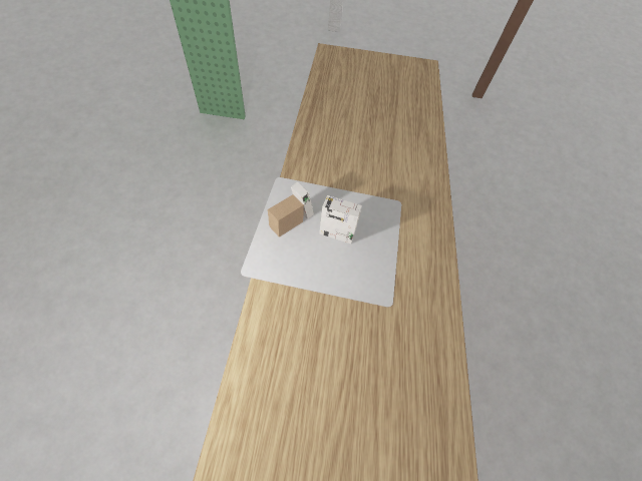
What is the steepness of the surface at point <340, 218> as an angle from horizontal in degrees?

90

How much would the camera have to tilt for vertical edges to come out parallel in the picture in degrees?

57

